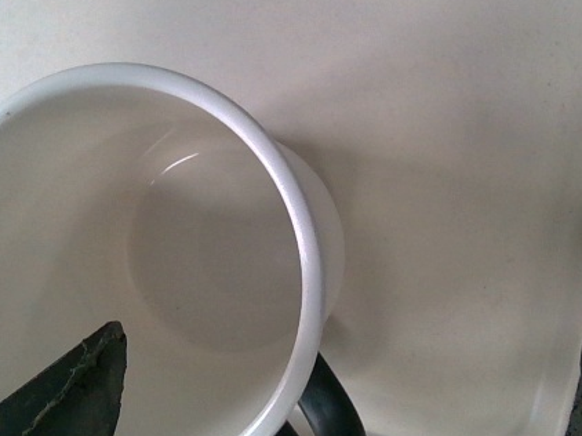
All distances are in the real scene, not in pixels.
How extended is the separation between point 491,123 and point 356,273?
6.8cm

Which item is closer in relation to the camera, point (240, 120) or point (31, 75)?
point (240, 120)

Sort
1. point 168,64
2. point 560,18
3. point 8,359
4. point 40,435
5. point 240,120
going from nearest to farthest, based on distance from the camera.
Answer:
point 40,435, point 240,120, point 8,359, point 560,18, point 168,64

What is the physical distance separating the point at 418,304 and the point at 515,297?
32 millimetres

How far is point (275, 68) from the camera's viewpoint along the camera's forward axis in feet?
0.641

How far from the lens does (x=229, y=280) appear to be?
0.645ft

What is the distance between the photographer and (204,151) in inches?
7.88

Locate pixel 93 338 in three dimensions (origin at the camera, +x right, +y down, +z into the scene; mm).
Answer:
(-33, 20, 92)

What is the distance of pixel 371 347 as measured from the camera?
18.8cm

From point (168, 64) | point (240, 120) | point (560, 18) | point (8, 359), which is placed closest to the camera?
point (240, 120)

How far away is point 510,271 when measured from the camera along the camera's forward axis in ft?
0.588

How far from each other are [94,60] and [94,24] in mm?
14

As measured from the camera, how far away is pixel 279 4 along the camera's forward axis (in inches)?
7.68

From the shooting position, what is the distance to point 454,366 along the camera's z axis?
183mm

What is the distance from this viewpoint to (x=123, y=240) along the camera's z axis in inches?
7.79

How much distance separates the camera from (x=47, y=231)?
14.6cm

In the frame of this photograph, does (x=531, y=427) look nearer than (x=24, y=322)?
No

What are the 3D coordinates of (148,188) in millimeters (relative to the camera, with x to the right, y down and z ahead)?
(-52, -11, 202)

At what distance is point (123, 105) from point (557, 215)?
13.7 cm

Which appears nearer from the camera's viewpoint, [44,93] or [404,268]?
[44,93]

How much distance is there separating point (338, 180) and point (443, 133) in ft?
0.127

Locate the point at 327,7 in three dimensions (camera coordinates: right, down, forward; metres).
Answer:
(0.013, -0.074, 0.192)
